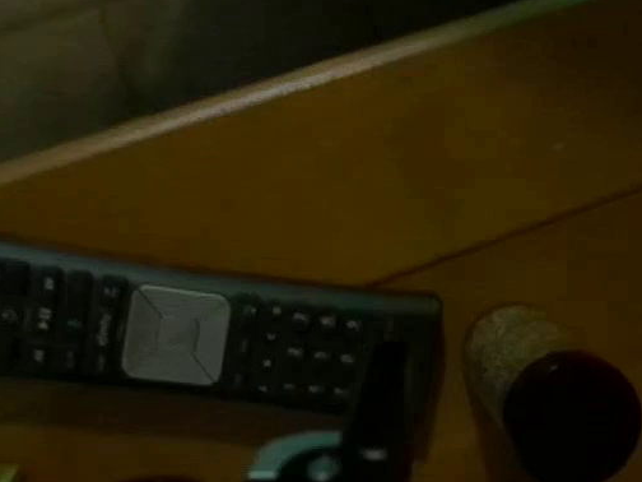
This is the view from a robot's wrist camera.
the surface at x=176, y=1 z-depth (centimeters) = 124
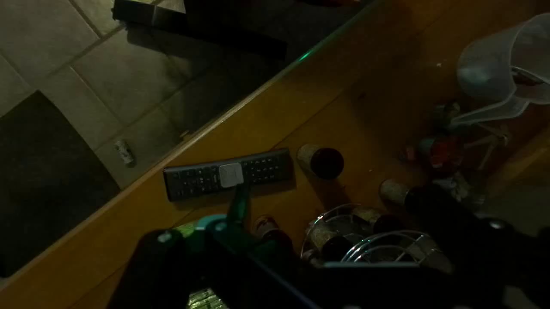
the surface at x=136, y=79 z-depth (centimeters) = 128
